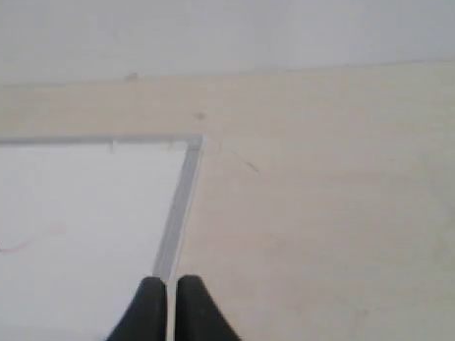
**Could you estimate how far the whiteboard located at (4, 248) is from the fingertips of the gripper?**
It's 35.6 centimetres.

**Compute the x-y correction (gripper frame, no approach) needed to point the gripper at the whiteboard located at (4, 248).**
It's 15.0 centimetres to the left and 13.8 centimetres down in the gripper's frame.

